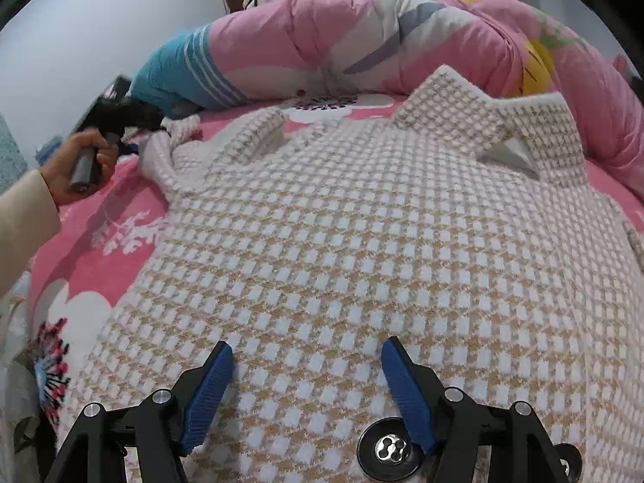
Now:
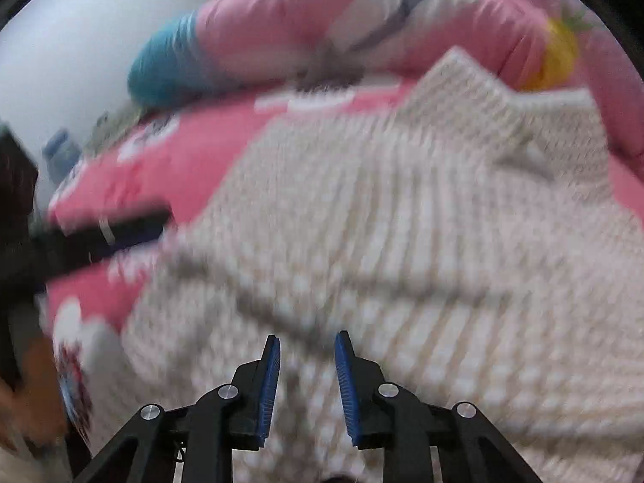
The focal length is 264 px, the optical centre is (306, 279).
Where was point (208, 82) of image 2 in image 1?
[212, 96]
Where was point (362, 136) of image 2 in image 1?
[362, 135]
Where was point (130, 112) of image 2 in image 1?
hidden
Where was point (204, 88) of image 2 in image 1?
[207, 101]
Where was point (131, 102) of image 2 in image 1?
hidden
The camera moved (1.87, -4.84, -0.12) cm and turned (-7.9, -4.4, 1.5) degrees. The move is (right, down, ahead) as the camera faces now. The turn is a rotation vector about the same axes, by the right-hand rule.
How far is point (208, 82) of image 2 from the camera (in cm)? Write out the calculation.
In image 1: (212, 96)
Lens distortion: too large to triangulate
Depth by eye ≈ 40.9 cm
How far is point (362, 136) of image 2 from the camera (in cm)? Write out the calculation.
In image 1: (362, 135)
Lens distortion: too large to triangulate
Depth by eye ≈ 20.5 cm
